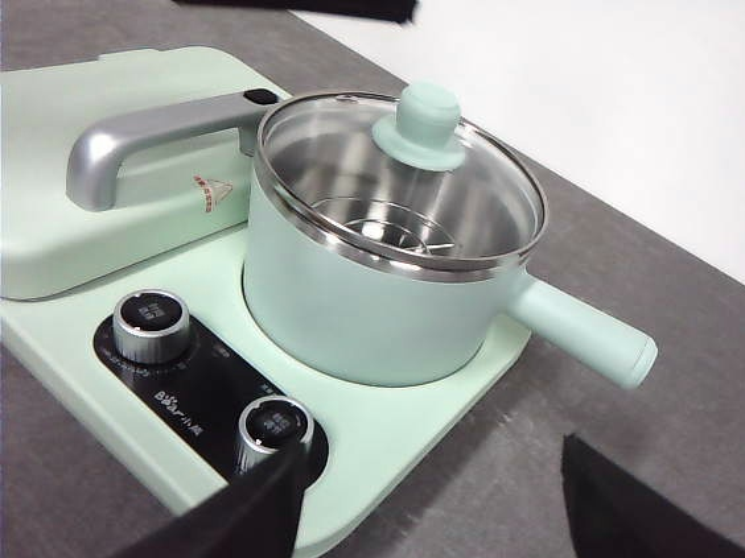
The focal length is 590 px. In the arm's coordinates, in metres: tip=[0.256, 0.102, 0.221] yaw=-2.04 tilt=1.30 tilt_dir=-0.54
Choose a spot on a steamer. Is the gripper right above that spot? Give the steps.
Steamer: at (385, 264)
Where the gripper would land: below the image
Error right in the image ≈ -0.010 m
Error up in the image ≈ 0.145 m
Image right, in the arm's axes = (cos(yaw), sin(yaw)) = (cos(-2.04), sin(-2.04)) = (-0.452, -0.892)
Image up, in the arm's axes = (-sin(yaw), cos(yaw)) = (0.892, -0.452)
Move = error right × image right + error up × image up = -0.010 × (-0.452, -0.892) + 0.145 × (0.892, -0.452) = (0.134, -0.057) m
New position = tip + move = (0.256, 0.102) + (0.134, -0.057) = (0.390, 0.045) m
Distance to move = √(0.134² + (-0.057)²) = 0.146 m
Lined up (within 0.02 m)? 0.146 ≥ 0.02, so no
